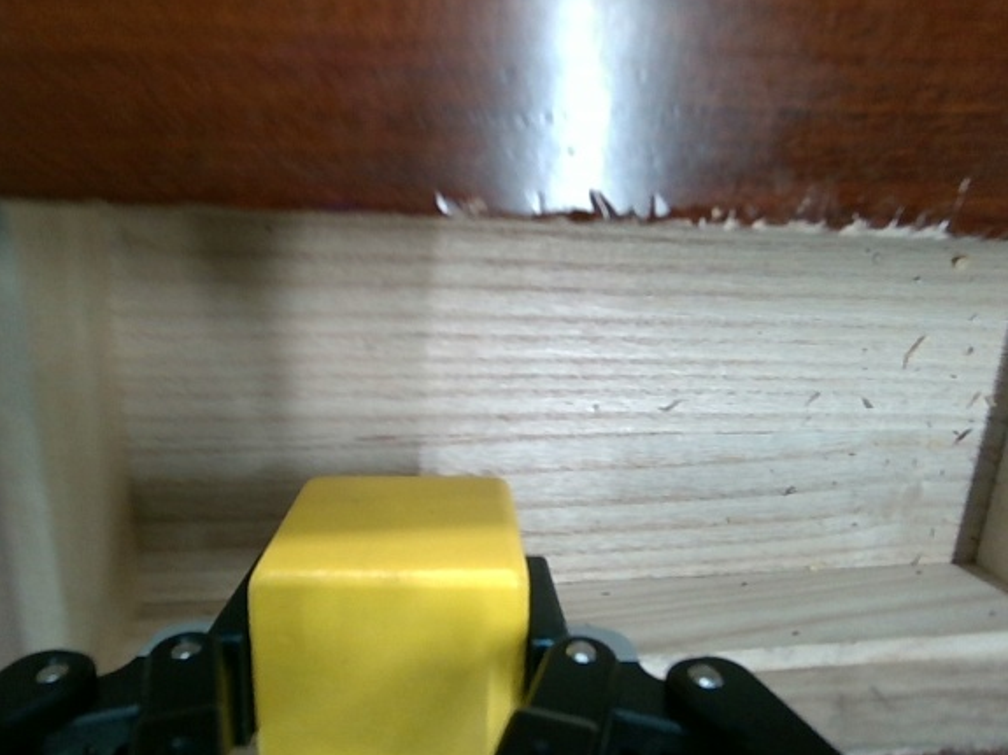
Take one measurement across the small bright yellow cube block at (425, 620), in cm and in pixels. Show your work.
Physical size ~ 4.8 cm
Edge pixels: (251, 620), (526, 620)
Apparent size = 526 - 251 = 275 px
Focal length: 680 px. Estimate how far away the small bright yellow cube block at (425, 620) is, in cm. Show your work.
Distance = focal length * physical size / apparent size = 680 * 4.8 / 275 = 11.9 cm
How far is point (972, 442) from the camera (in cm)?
24.7
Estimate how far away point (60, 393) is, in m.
0.168
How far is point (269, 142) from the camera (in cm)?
10.7
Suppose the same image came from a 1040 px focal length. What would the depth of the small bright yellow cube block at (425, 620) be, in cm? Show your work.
Distance = focal length * physical size / apparent size = 1040 * 4.8 / 275 = 18.2 cm
